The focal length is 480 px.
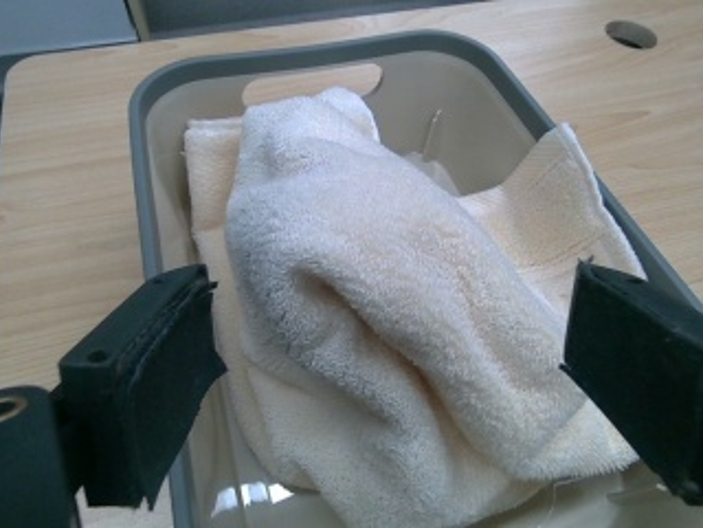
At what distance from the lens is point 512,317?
0.478ft

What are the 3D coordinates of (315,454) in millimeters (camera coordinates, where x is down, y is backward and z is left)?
(72, -179, 14)

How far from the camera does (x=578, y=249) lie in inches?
8.60

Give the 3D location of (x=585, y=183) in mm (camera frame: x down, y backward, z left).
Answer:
(-35, -212, -103)

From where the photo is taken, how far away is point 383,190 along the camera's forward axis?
0.491ft

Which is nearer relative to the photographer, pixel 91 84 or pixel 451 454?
pixel 451 454

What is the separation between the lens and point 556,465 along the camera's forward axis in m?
0.171

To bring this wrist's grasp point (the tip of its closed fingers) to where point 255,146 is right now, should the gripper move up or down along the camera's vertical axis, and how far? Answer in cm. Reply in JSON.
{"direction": "up", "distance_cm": 5.8}

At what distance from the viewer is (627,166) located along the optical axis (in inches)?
13.97

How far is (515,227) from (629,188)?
0.467 ft

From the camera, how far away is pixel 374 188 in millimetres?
150

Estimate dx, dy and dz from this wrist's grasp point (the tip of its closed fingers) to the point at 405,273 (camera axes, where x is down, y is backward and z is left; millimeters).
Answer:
(-5, -19, -8)

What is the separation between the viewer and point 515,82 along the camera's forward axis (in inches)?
9.92

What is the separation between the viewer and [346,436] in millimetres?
175

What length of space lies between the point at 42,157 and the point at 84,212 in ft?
0.206

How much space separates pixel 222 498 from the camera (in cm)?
21.0

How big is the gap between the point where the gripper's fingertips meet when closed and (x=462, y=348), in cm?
3.8

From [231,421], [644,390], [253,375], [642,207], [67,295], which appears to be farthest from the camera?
[642,207]

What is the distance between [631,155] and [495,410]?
301 mm

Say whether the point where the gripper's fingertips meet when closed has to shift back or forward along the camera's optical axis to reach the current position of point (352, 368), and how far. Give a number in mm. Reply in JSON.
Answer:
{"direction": "forward", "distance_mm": 30}

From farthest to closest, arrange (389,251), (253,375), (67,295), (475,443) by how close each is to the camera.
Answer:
(67,295), (253,375), (475,443), (389,251)

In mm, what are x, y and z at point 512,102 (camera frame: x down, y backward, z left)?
(-85, -253, -85)

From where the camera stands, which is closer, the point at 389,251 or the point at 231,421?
the point at 389,251

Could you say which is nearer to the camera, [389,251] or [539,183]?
[389,251]

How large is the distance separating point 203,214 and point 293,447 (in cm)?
14.0

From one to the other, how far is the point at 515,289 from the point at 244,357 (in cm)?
11.8
